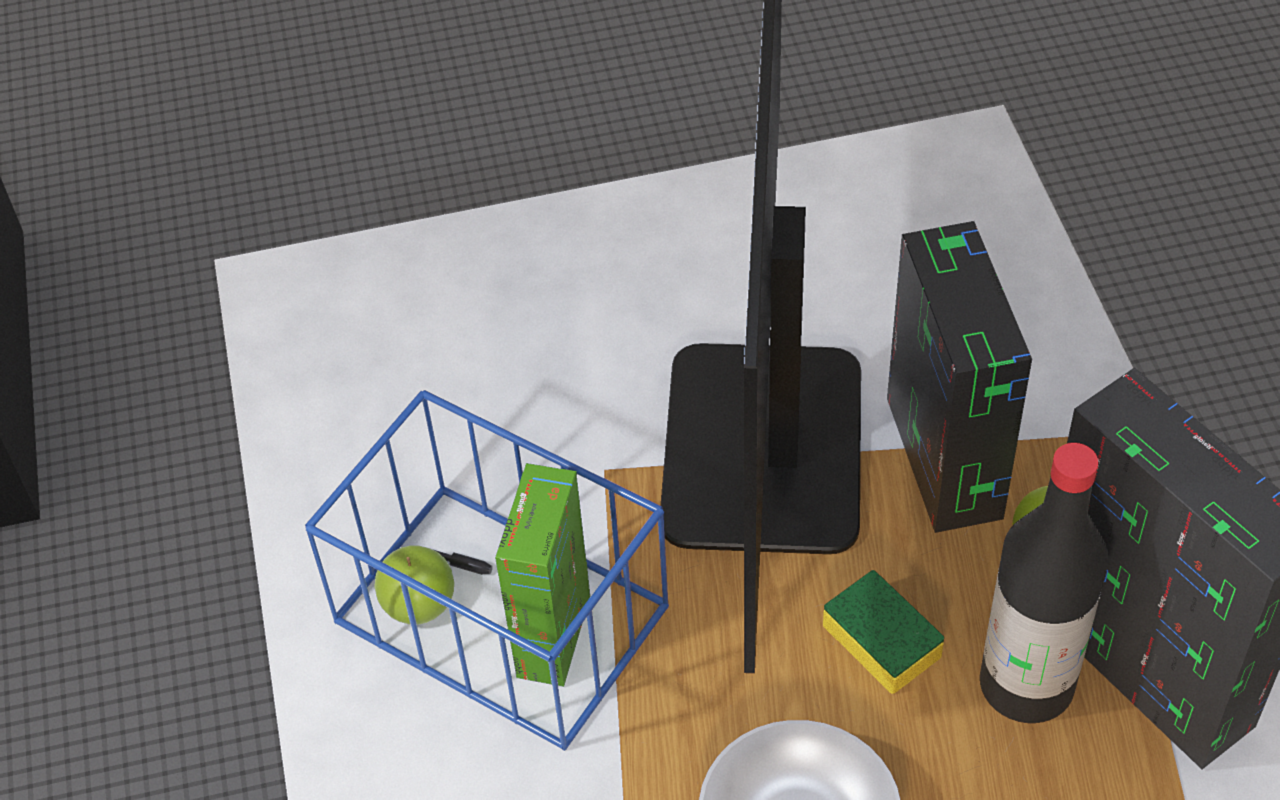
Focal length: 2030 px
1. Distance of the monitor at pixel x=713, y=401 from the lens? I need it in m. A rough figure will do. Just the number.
1.8
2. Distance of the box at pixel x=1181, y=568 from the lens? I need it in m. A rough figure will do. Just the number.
1.4
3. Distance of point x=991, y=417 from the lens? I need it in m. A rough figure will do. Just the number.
1.6
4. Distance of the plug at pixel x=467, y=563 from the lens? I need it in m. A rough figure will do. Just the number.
1.7
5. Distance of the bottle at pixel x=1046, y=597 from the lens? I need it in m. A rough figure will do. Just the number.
1.5
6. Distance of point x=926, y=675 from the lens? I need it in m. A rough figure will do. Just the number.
1.6
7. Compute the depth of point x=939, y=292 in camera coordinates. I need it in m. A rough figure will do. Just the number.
1.6
